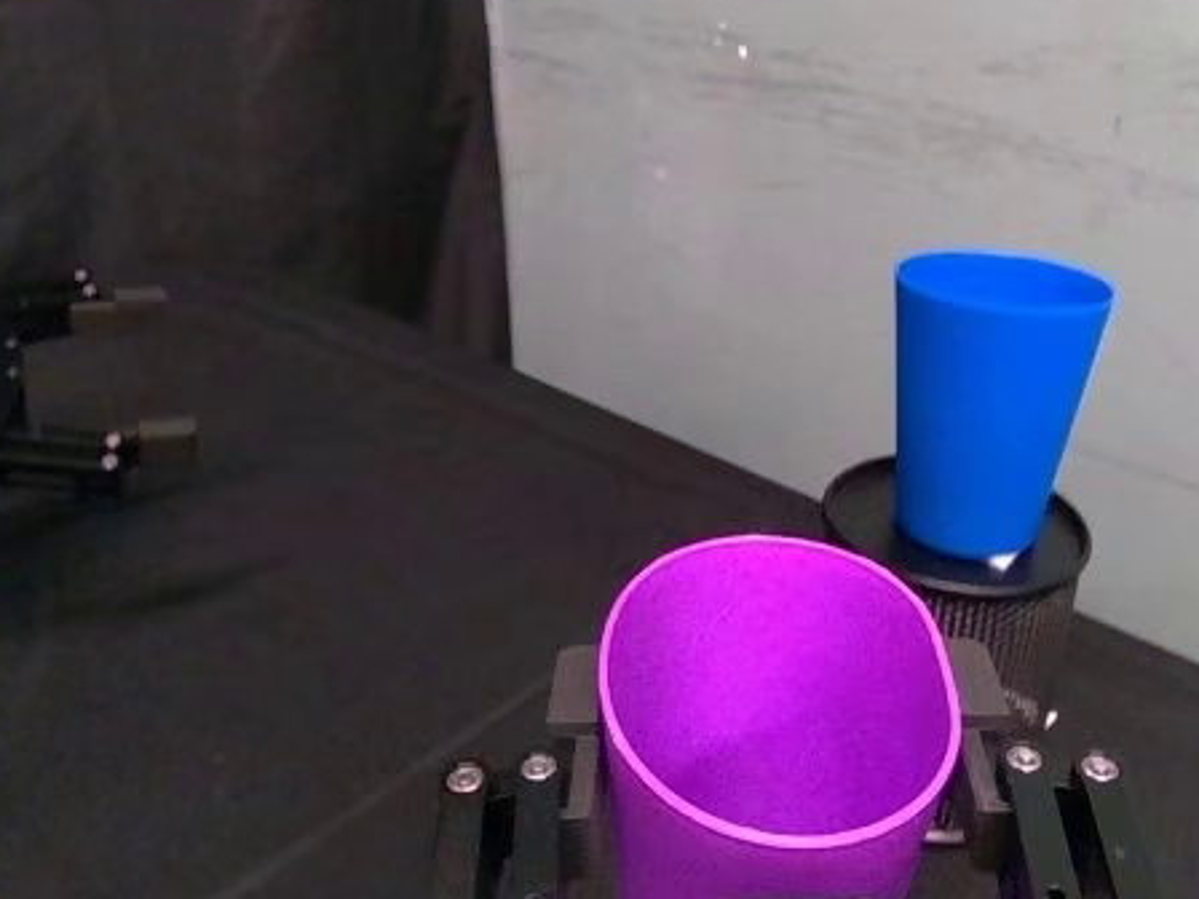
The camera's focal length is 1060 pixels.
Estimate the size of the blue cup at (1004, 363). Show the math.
Actual span ≈ 9.5 cm
Edges: (1004, 255), (1004, 555)
Apparent span = 555 - 255 = 300 px
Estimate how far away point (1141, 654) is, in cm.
43.5
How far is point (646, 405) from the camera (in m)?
1.027
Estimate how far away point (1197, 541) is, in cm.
69.1
